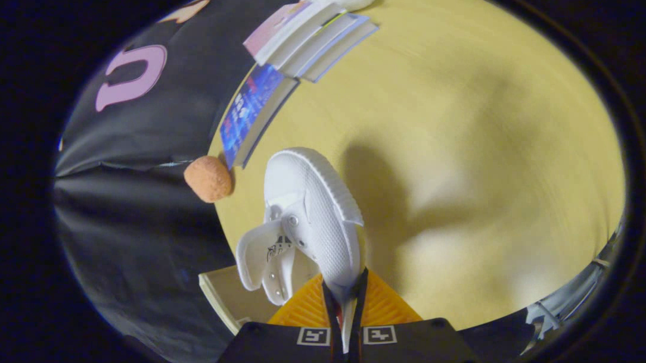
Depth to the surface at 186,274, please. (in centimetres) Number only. 58.7
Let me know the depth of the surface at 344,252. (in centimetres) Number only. 11.1
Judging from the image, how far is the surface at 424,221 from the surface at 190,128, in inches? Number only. 40.0
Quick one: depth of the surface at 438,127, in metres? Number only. 0.224
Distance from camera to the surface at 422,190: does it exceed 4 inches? yes
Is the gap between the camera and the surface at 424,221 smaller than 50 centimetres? yes
